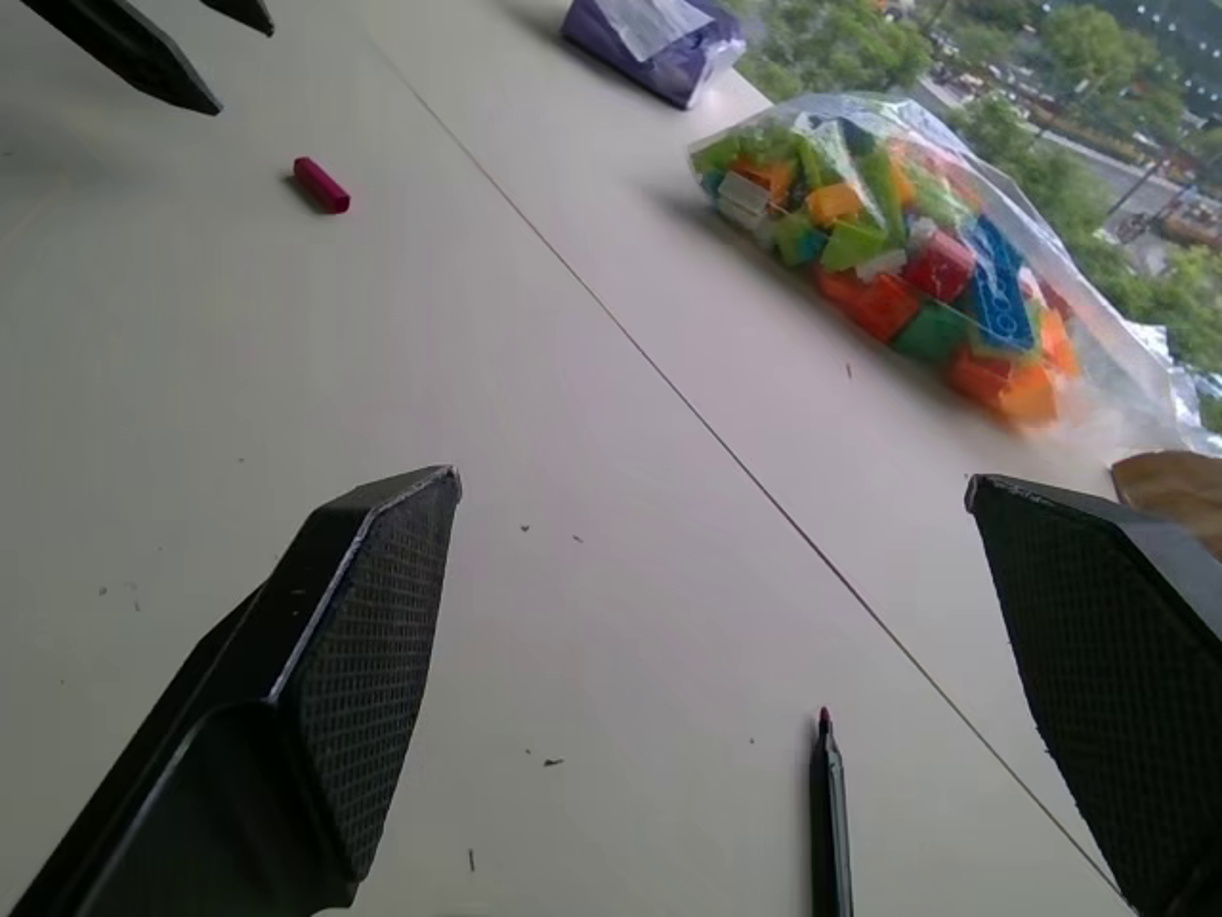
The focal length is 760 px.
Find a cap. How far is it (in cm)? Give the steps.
Pixel: (323, 182)
Endpoints: (294, 162), (344, 212)
Span in the image = sqrt((344 - 294)^2 + (212 - 162)^2) = 71 px
Physical span: about 3.1 cm
Distance from the camera = focal length * physical span / span in the image = 760 * 3.1 / 71 = 33.2 cm
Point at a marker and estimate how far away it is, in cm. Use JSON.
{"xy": [829, 822], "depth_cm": 22.3}
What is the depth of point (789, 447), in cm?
34.4
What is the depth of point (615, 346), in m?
0.341
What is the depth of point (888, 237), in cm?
44.2
